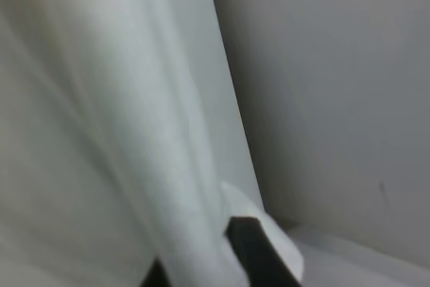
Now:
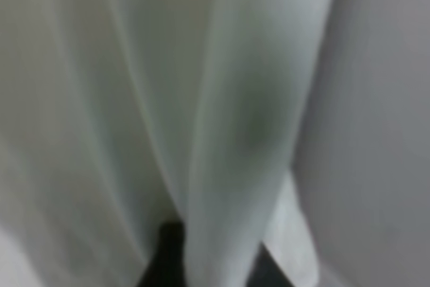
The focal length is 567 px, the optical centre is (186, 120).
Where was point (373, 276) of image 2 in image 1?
[389, 235]
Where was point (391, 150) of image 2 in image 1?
[342, 119]
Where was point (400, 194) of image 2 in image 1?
[370, 154]
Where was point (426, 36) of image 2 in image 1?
[317, 11]
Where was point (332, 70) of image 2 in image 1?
[259, 71]
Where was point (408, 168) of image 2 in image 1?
[364, 128]
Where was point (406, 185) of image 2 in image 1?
[371, 144]
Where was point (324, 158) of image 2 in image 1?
[294, 148]
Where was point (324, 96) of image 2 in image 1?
[265, 95]
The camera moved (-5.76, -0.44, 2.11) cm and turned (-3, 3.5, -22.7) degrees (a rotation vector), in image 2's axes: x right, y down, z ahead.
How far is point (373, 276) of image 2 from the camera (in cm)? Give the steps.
Same point in image 1: (389, 235)
Lens distortion: small
Without the rotation = (389, 235) rotated by (3, -3.5, 22.7) degrees = (297, 264)
Parallax in x = 297 − 373 = -76 px
Pixels from centre = 297 − 186 = 111 px
Depth = (focal length × move right − pixels from centre × move ahead) / parallax = (567 × (-5.76) − 111 × 2.11) / (-76) = (-3265.92 − 234.21) / (-76) = -3500.13 / (-76) = 46.1 cm
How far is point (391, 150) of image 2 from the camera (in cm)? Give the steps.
Same point in image 1: (342, 119)
Lens distortion: small
Without the rotation = (342, 119) rotated by (3, -3.5, 22.7) degrees = (300, 143)
Parallax in x = 300 − 391 = -91 px
Pixels from centre = 300 − 186 = 114 px
Depth = (focal length × move right − pixels from centre × move ahead) / parallax = (567 × (-5.76) − 114 × 2.11) / (-91) = (-3265.92 − 240.54) / (-91) = -3506.46 / (-91) = 38.5 cm
